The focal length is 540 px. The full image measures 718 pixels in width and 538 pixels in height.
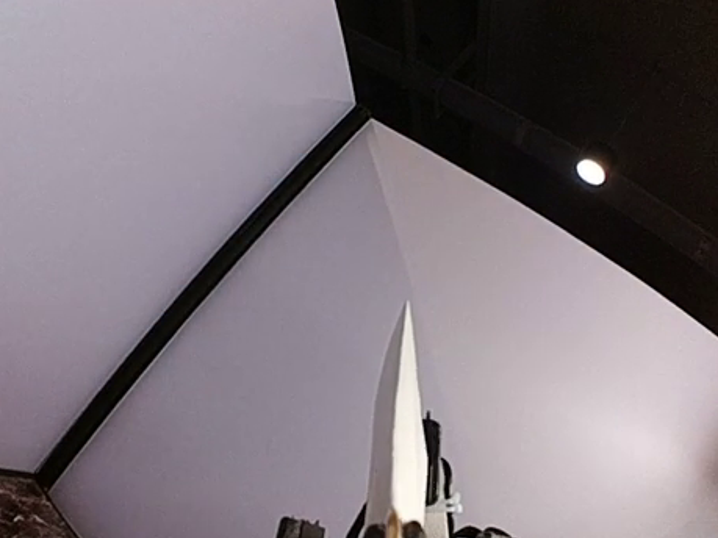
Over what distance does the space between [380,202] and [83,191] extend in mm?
520

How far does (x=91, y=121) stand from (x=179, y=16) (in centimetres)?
16.9

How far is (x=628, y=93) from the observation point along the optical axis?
216.3 cm

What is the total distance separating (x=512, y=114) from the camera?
2787mm

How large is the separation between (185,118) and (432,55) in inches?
100.48

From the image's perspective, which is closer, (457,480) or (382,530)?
(382,530)

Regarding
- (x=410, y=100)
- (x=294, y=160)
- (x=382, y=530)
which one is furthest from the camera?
(x=410, y=100)

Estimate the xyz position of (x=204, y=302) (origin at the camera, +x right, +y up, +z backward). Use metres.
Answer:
(-0.282, -0.061, -0.950)

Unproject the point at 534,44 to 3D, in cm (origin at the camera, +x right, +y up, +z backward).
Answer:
(84.3, 108.8, -235.1)

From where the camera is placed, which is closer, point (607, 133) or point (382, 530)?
point (382, 530)

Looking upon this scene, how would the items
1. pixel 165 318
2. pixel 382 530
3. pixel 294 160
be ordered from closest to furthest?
pixel 382 530 < pixel 165 318 < pixel 294 160

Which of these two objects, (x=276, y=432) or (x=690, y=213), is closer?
(x=276, y=432)

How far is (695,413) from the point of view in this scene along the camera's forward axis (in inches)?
28.56

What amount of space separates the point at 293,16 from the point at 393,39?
2.508 m

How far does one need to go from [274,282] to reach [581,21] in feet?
6.359

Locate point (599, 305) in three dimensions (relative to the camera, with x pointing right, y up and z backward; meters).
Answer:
(0.397, -0.062, -0.825)

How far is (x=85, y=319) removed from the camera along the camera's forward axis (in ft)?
2.508

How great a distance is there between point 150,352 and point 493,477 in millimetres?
620

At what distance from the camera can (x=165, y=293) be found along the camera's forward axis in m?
0.901

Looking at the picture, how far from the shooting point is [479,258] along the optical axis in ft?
2.929

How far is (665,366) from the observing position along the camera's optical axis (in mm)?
764

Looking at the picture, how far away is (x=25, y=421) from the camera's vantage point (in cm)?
74.9

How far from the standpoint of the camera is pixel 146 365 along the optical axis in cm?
91.1
